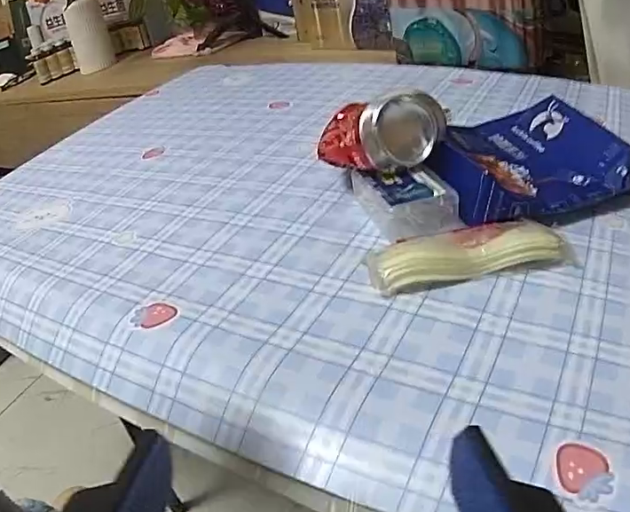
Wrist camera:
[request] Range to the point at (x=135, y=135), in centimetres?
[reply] 63.3 cm
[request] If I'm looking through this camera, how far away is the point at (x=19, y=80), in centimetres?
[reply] 145.1 cm
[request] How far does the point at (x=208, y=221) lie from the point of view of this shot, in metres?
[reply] 0.423 m
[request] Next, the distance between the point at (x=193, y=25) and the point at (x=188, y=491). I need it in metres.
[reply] 0.993 m
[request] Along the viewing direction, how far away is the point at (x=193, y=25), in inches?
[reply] 46.4 in
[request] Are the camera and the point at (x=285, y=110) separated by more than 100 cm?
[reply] No
